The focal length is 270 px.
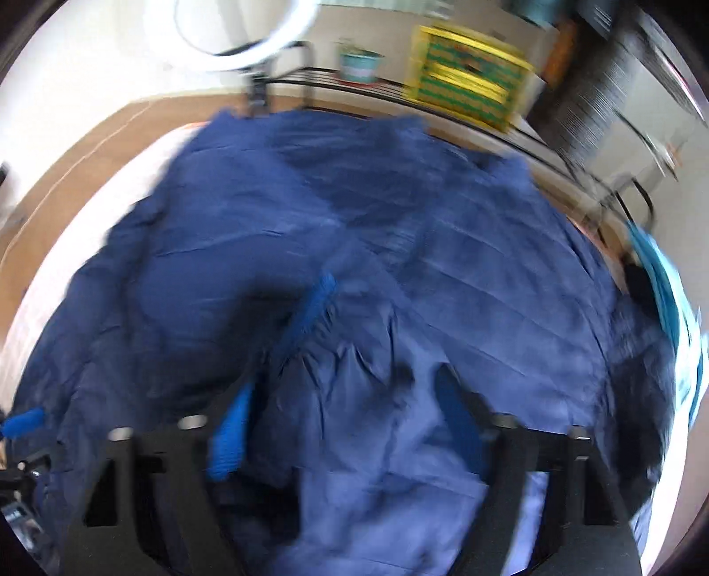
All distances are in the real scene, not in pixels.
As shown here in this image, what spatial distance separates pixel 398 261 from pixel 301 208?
0.09 m

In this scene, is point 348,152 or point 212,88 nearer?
point 348,152

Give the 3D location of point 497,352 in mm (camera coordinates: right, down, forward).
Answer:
(100, 41, 166)

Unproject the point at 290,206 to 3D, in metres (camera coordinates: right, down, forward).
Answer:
(-0.049, -0.069, 0.206)

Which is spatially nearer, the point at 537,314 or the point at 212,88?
the point at 537,314

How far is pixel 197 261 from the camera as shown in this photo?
0.619 ft

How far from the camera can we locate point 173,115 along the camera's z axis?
3.275 feet

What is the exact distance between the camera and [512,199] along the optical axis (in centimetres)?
25.3

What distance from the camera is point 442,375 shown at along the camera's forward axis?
9.7 cm

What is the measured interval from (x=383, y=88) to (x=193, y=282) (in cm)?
84.4

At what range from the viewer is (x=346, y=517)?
0.09m

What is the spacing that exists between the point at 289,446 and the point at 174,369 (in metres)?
0.10

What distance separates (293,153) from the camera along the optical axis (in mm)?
270

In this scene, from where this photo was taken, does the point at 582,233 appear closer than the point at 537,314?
No

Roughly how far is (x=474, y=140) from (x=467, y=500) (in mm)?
1177

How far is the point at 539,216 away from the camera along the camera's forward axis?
24.4 centimetres

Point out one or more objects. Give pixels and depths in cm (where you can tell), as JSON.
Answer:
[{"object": "ring light", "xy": [239, 40]}, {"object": "turquoise garment", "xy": [669, 292]}, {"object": "jacket", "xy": [465, 274], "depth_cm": 19.8}]

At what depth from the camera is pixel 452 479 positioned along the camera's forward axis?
116mm
